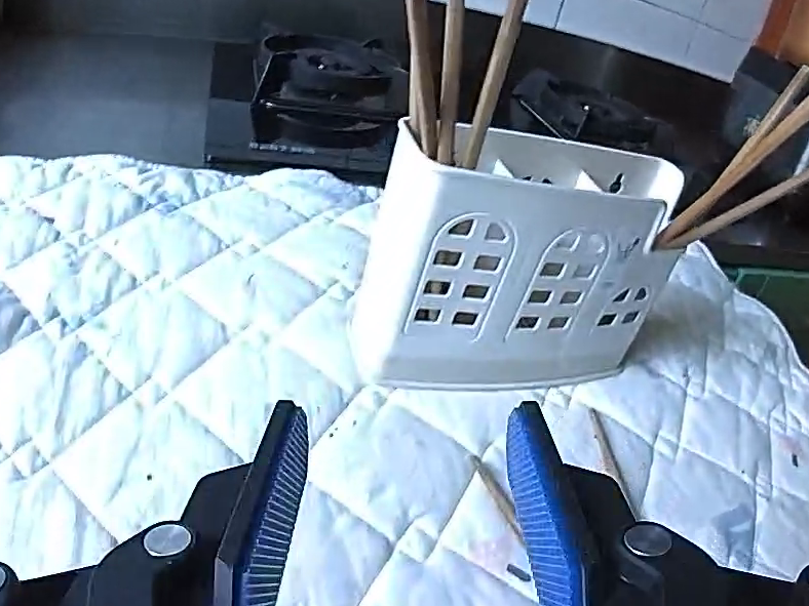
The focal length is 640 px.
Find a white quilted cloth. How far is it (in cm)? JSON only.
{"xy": [93, 333], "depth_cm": 33.7}
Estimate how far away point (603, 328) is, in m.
0.391
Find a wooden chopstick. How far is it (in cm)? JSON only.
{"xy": [448, 88], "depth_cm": 27.4}
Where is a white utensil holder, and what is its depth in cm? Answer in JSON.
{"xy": [510, 278], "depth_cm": 33.9}
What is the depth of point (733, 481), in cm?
35.6
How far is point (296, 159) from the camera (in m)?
0.636
